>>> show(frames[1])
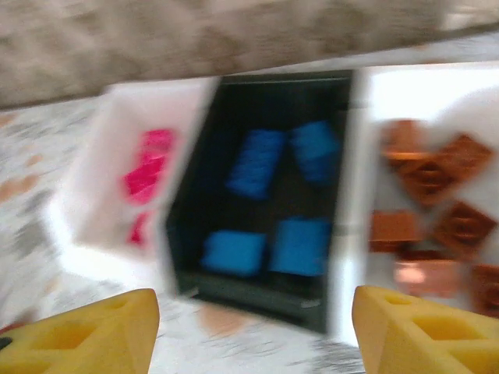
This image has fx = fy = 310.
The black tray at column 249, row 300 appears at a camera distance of 21.0 centimetres.
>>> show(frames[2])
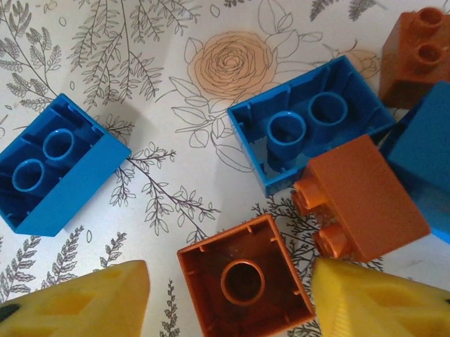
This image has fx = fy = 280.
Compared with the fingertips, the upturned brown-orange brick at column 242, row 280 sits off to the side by 0.4 centimetres to the right.
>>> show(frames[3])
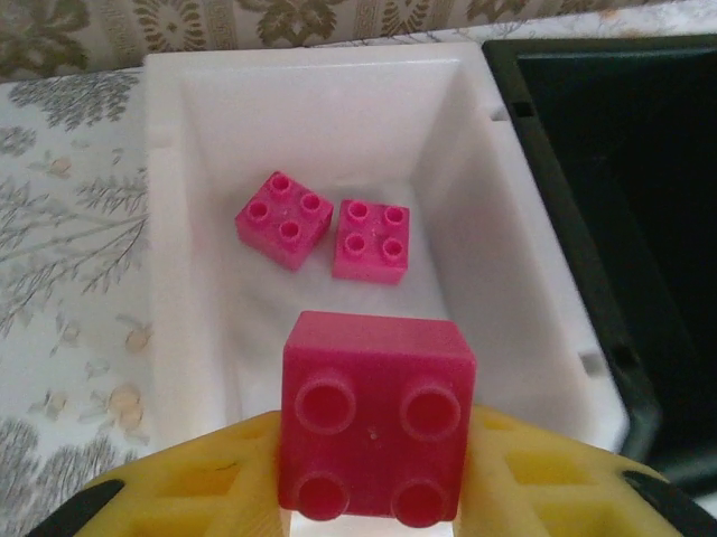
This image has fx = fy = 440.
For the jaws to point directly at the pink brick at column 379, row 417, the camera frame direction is up.
